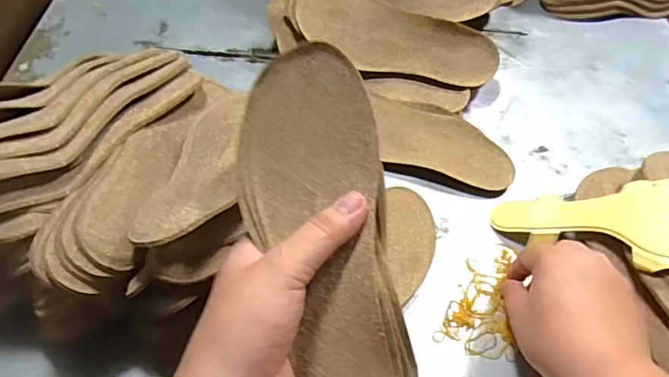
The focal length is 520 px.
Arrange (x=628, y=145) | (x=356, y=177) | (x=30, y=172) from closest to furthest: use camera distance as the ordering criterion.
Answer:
(x=356, y=177)
(x=30, y=172)
(x=628, y=145)

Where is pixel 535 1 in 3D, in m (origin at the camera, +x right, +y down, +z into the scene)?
(0.305, -0.282, 0.792)

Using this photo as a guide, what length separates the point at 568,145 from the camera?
62.8 cm

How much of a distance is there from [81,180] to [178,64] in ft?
0.495

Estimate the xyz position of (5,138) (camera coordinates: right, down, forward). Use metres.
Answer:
(-0.250, -0.038, 0.401)

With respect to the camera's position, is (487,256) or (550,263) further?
(487,256)

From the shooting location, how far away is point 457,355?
1.511ft

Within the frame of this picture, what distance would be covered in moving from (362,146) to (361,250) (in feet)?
0.222

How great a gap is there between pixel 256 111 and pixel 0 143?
20.1cm

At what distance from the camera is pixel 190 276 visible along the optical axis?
1.240 ft

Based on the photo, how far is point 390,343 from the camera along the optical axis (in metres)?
0.303

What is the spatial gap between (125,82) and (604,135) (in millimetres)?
546

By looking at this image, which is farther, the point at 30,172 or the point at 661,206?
the point at 661,206

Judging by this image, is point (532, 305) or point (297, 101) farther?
point (532, 305)

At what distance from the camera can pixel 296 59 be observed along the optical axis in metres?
0.347

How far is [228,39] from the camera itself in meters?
0.717

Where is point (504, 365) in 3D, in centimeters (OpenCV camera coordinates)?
(15.1, 15.7, 45.5)

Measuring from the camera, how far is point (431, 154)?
1.897ft

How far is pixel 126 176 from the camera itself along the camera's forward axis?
431mm

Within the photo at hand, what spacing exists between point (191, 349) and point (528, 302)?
0.262 m

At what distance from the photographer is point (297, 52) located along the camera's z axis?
34.6cm

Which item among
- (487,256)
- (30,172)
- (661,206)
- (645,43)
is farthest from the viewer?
(645,43)

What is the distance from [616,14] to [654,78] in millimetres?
134
